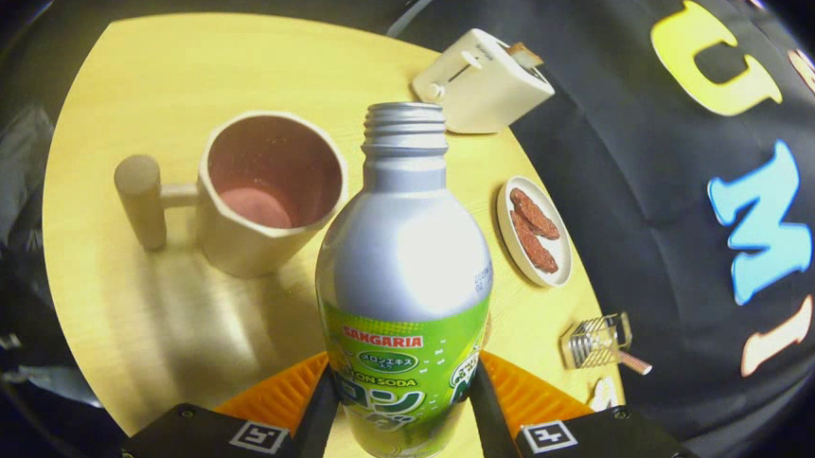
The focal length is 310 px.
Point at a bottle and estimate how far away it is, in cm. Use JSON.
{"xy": [403, 277], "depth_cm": 8.5}
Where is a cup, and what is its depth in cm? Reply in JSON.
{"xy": [265, 195], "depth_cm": 22.6}
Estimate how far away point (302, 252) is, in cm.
25.2
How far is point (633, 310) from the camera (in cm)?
56.4
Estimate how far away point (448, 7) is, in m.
0.714
